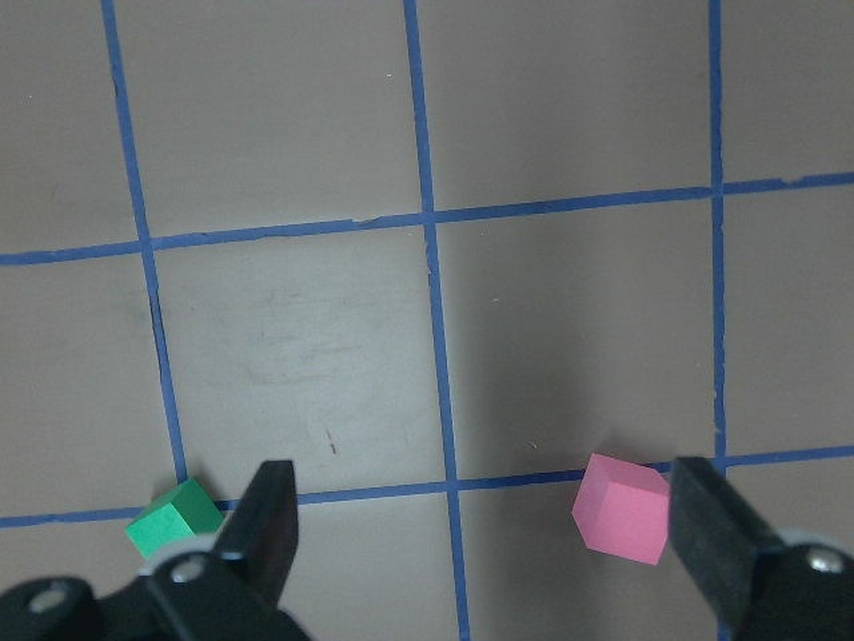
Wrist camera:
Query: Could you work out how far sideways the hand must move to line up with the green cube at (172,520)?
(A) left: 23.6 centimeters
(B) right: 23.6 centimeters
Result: A
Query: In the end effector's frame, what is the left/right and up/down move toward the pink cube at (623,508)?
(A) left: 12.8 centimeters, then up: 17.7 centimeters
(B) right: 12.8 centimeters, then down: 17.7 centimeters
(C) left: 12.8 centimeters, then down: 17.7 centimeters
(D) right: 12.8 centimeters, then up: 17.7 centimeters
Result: B
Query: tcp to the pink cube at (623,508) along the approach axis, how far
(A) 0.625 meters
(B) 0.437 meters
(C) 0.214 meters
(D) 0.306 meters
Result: D
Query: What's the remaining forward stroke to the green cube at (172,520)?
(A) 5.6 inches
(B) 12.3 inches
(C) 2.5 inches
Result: B
